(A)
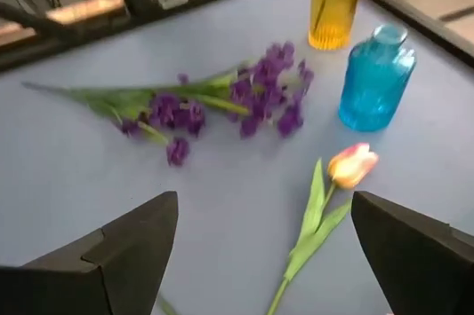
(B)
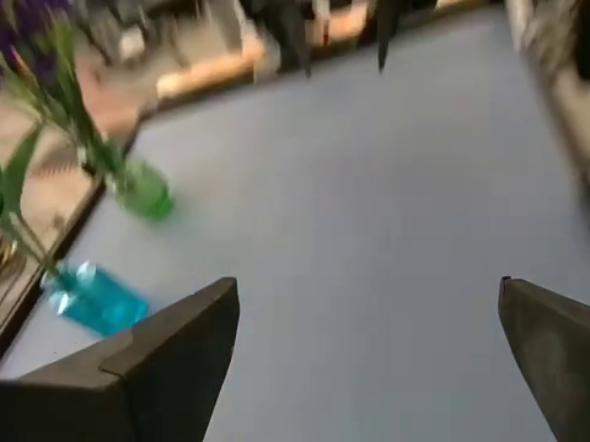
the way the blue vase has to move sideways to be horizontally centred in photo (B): right.
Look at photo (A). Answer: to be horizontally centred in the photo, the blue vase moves left.
